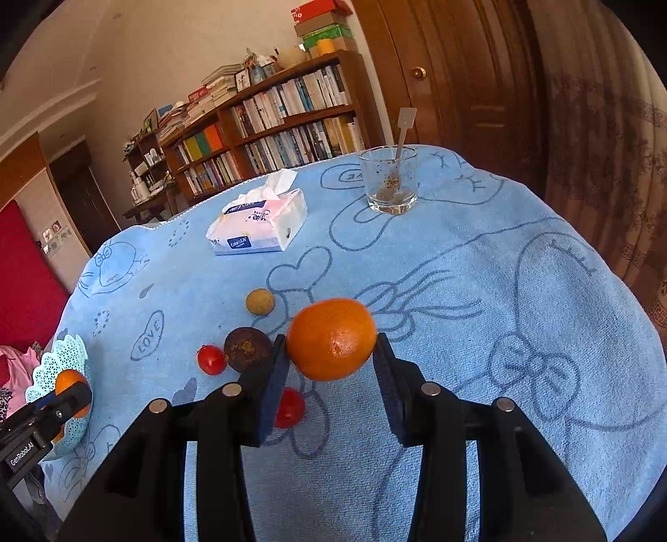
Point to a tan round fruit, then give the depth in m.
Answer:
(260, 302), 0.233 m

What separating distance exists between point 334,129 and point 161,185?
1603 millimetres

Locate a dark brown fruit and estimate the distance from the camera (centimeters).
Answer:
(246,349), 18.8 centimeters

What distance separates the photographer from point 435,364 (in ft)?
0.520

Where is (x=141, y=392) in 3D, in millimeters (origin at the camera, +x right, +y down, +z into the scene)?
(-206, 127, 200)

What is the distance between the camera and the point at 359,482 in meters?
0.114

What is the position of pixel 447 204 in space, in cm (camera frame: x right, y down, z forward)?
(14.5, -8.7, 28.8)

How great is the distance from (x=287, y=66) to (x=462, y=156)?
94.6 centimetres

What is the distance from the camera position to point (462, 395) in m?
0.134

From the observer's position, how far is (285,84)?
101.0 cm

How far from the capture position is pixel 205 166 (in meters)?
1.621

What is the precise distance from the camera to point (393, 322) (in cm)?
19.5

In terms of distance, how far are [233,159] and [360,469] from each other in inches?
67.05

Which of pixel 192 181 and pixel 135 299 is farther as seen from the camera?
pixel 192 181

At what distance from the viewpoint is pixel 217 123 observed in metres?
1.347

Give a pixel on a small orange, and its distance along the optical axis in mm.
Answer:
[331, 339], 102 mm

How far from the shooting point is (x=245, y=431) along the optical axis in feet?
0.206

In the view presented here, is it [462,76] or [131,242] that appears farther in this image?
[462,76]

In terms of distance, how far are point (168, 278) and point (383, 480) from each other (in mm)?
396

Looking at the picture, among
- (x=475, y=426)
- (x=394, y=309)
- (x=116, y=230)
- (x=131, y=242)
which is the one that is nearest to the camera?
(x=475, y=426)
